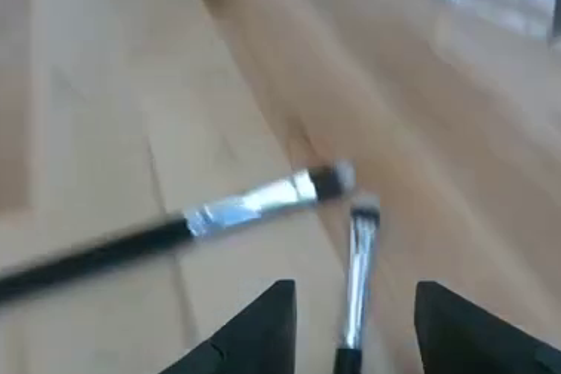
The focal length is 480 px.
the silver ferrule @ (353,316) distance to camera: 13.0 cm
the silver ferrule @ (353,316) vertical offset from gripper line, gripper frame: 1.6 cm down
